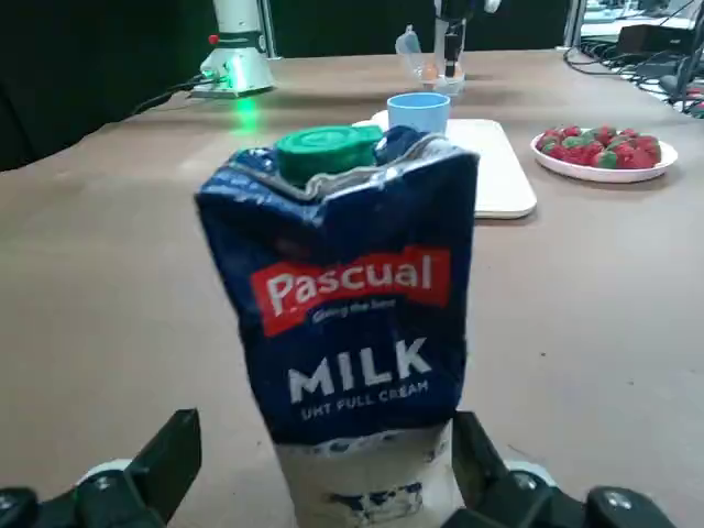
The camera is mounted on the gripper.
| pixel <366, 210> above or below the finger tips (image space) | above |
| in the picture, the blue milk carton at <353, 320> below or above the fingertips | above |
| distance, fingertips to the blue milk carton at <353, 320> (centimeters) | 5.8 |
